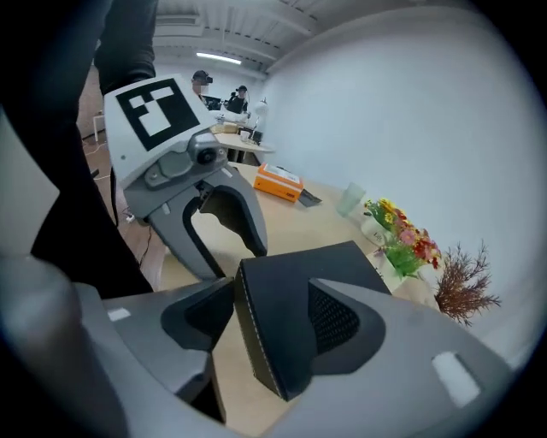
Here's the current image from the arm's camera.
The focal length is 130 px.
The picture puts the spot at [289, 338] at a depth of 8.3 cm.
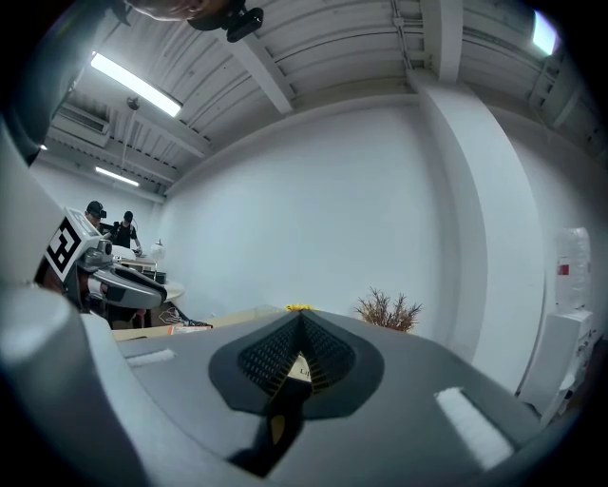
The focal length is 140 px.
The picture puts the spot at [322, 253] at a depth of 91.7 cm.
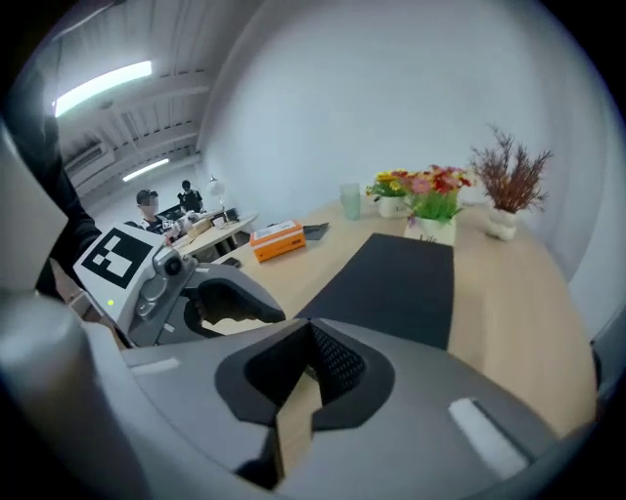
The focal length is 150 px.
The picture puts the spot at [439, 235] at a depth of 25.4 cm.
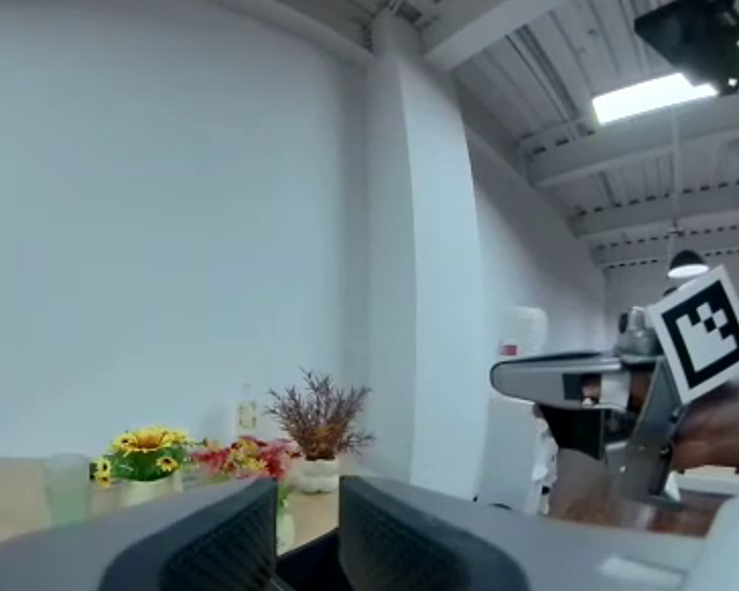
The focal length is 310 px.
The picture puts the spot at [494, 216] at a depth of 224.4 cm.
